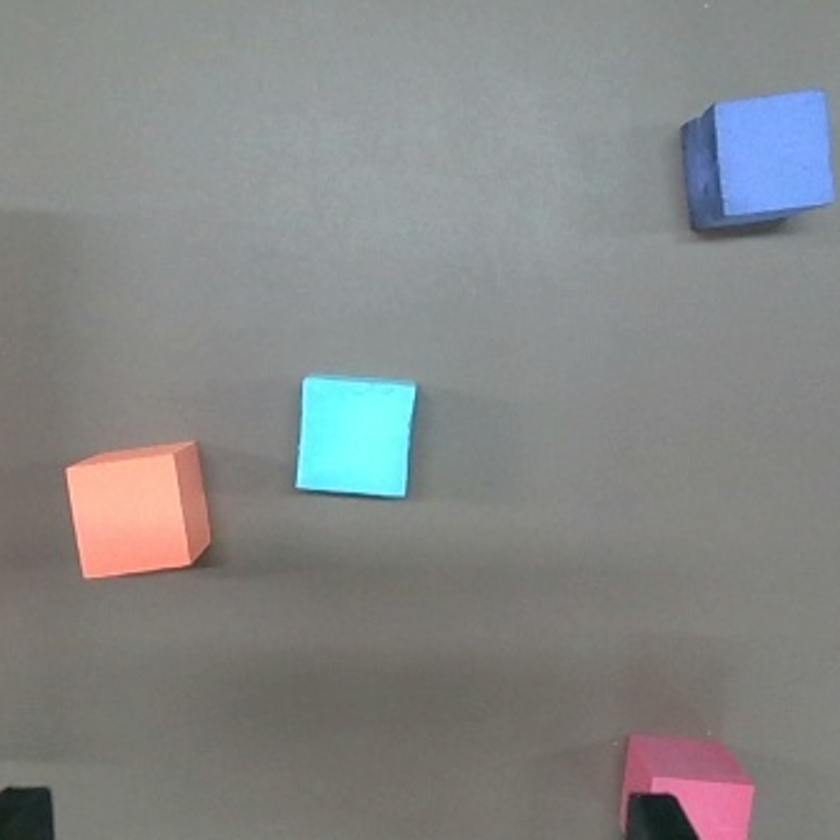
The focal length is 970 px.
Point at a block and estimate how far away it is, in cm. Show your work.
Location: (138, 506)
Endpoints: (131, 452), (147, 570)
Span in pixels = √((147 - 131)² + (570 - 452)²) = 119 px
Real span ≈ 6.5 cm
Depth = focal length · real span / span in pixels = 970 · 6.5 / 119 = 53.0 cm
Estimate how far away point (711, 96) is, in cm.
55.5
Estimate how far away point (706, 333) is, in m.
0.571
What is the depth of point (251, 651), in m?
0.592
